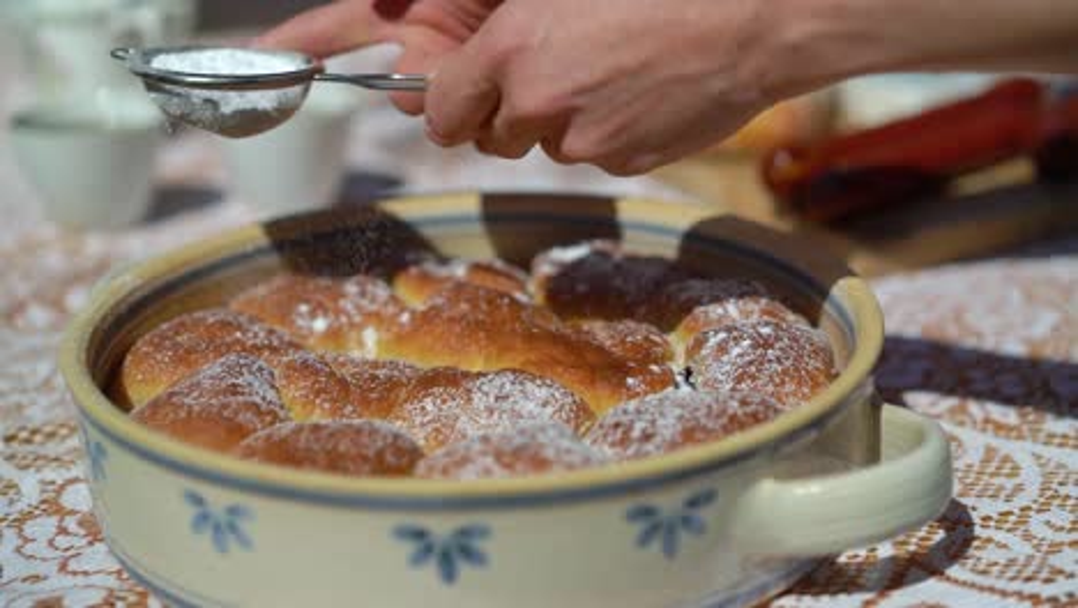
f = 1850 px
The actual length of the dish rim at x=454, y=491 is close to 24.7 cm.
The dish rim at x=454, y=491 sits 54.5 cm from the camera.
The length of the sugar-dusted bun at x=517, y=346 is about 10.5 cm.
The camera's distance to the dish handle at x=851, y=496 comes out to 57.8 cm.
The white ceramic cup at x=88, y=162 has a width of 7.9 cm.
